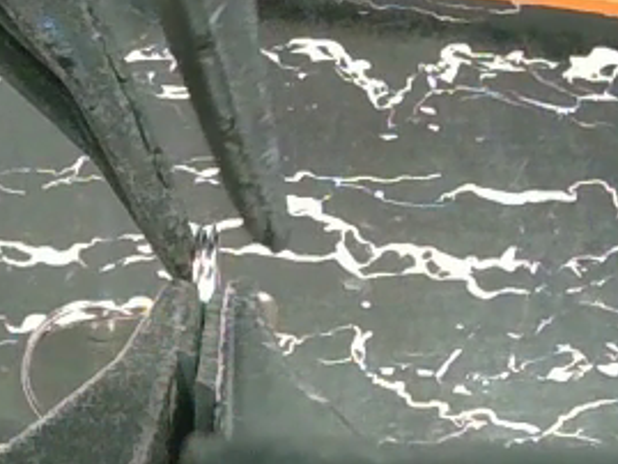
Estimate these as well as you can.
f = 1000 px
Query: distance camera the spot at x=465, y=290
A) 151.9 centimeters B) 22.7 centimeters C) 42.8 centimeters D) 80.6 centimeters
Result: C)
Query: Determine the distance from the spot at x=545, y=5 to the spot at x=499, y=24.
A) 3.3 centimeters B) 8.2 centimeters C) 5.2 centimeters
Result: A)
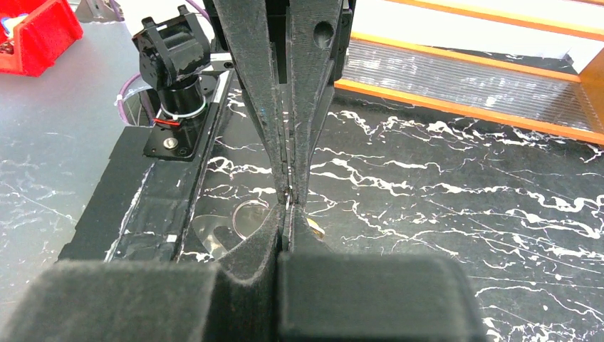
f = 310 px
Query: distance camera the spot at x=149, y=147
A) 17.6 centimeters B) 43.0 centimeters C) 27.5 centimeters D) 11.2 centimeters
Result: B)
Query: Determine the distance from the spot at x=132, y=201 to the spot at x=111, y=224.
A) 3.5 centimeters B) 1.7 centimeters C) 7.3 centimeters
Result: A)
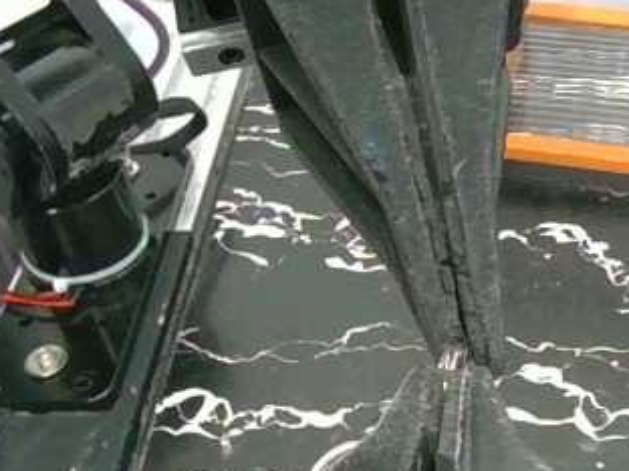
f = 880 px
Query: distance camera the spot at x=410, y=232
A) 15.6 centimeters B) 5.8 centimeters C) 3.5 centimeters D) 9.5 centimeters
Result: A)
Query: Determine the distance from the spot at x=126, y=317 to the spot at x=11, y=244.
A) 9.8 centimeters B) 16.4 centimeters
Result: A)
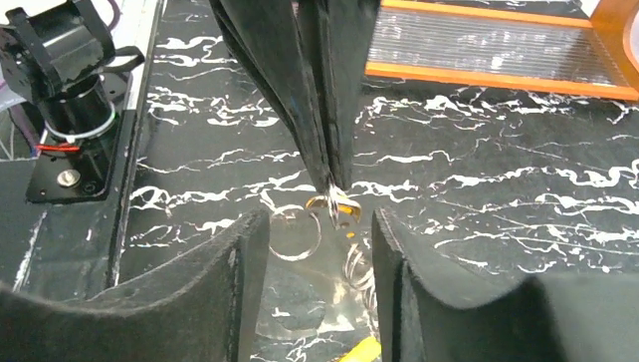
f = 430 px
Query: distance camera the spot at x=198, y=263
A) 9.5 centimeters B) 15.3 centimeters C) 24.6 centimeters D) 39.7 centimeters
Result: A)
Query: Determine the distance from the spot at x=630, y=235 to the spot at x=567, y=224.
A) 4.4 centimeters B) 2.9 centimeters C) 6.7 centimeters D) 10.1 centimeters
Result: C)
